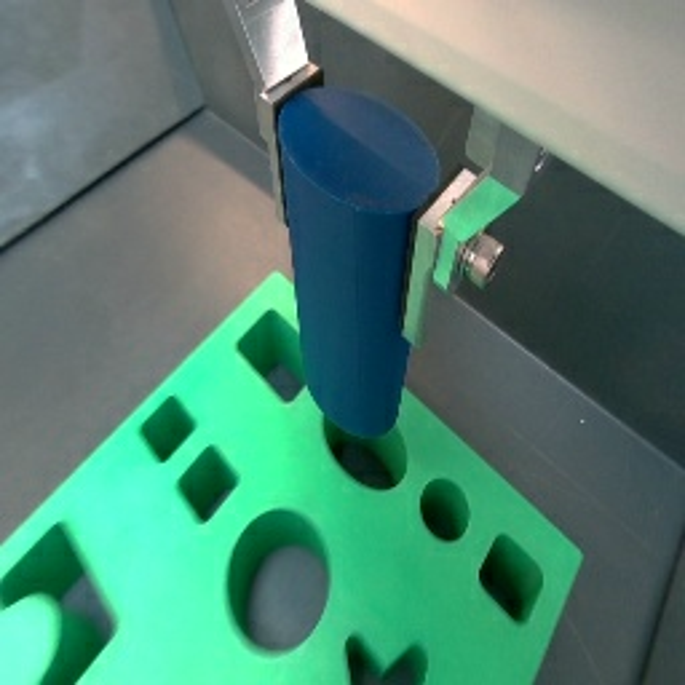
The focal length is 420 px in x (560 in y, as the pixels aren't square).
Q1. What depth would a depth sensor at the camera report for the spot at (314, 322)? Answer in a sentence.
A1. The distance from the camera to the spot at (314, 322) comes out to 15.0 cm.

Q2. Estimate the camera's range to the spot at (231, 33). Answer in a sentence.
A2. Along the camera's viewing axis, the spot at (231, 33) is 39.5 cm out.

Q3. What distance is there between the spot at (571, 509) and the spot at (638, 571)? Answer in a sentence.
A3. As the crow flies, the spot at (571, 509) to the spot at (638, 571) is 4.2 cm.

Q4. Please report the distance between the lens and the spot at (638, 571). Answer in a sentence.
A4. Measured from the camera, the spot at (638, 571) is 24.8 cm away.

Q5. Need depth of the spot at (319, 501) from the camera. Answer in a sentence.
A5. The camera sees the spot at (319, 501) at a depth of 22.1 cm.

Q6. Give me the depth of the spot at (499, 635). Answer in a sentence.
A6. The spot at (499, 635) lies at roughly 19.1 cm from the camera.

